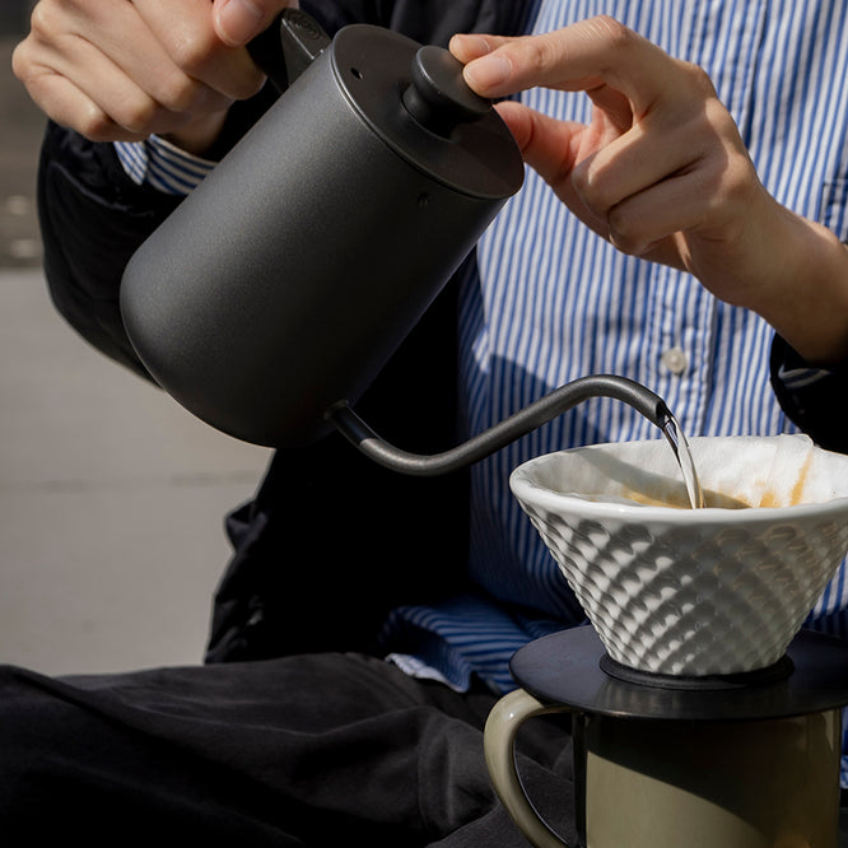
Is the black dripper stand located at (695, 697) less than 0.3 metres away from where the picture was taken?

no

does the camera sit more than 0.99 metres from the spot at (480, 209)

no

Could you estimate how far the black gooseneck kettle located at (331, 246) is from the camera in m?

Close to 0.733 metres.

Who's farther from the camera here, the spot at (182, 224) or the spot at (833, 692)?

I think the spot at (182, 224).

